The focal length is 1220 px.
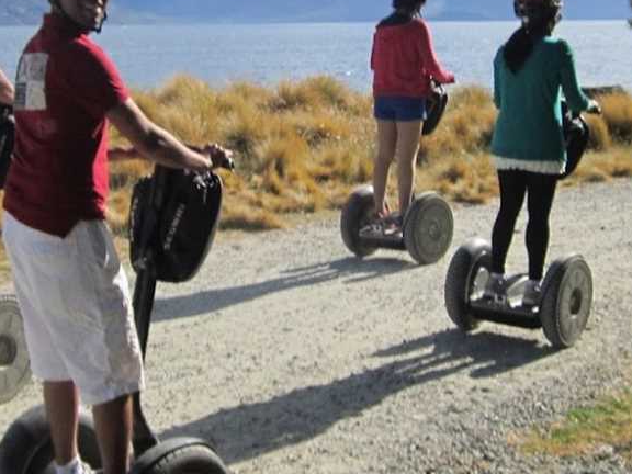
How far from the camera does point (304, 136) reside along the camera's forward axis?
17.0 metres

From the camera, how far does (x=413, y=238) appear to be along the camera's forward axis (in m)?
9.50

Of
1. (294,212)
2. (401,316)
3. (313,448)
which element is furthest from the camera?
(294,212)

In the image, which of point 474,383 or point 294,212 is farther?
point 294,212

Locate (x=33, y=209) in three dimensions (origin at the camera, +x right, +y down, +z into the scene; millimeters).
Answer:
(-900, -89, 3844)

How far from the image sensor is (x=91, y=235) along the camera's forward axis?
3.88 m

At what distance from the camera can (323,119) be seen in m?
17.9

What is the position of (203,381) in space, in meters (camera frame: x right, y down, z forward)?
(-0.62, 0.79, 6.69)

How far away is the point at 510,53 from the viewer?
7.10 m

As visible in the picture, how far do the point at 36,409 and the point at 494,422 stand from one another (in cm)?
251

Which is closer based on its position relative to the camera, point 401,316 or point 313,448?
point 313,448

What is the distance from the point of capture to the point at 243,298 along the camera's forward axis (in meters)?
8.64

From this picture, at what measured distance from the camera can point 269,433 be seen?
589 cm

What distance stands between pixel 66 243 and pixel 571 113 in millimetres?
4275

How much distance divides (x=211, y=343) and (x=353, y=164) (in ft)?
24.4

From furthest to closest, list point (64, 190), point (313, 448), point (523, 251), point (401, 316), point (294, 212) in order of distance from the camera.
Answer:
point (294, 212) → point (523, 251) → point (401, 316) → point (313, 448) → point (64, 190)

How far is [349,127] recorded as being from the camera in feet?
58.6

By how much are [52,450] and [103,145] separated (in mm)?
1230

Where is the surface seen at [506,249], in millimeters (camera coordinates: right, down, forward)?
(1155, 76, 7455)

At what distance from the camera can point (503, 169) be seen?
732 centimetres

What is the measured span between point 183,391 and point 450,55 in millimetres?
64976

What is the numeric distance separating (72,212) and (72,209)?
0.01 m

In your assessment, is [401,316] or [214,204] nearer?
[214,204]
